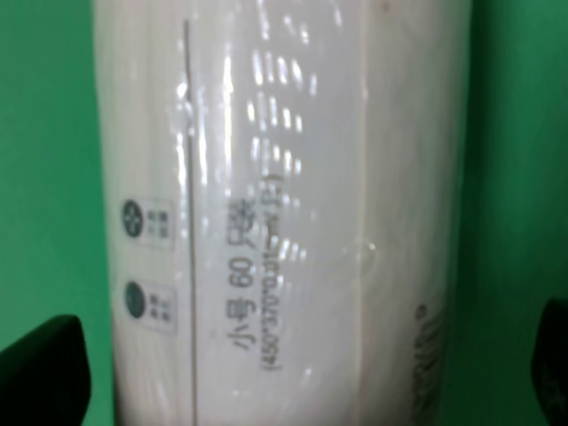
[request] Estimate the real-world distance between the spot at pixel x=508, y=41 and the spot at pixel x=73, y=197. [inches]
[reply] The distance is about 4.5 inches.
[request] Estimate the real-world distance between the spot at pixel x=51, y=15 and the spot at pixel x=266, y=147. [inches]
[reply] The distance is about 3.5 inches.
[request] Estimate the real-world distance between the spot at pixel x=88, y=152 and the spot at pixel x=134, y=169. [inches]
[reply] The distance is about 2.6 inches.
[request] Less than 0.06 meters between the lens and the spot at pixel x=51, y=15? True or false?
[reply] false
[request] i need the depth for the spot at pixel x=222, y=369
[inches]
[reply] Somewhere near 3.1 inches.
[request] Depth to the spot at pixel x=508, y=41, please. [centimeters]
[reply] 12.7 centimeters or so.
